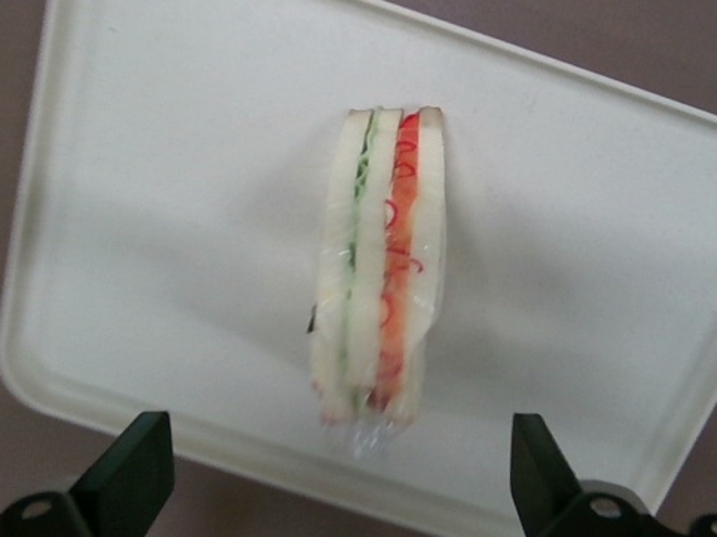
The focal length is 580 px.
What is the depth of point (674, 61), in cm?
27.3
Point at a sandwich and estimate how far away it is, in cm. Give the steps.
Pixel: (378, 267)
Endpoints: (319, 265), (441, 280)
Apparent span = sqrt((441 - 319)^2 + (280 - 265)^2) = 123 px
True span: about 5.1 cm
Distance from the camera = focal length * true span / apparent span = 580 * 5.1 / 123 = 24.0 cm
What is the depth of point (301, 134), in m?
0.29
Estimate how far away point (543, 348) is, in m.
0.31
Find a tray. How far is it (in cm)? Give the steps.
Pixel: (610, 244)
Endpoints: (298, 493), (456, 27)
Apparent span = sqrt((456 - 298)^2 + (493 - 27)^2) = 492 px
True span: about 27.3 cm
Distance from the camera = focal length * true span / apparent span = 580 * 27.3 / 492 = 32.2 cm
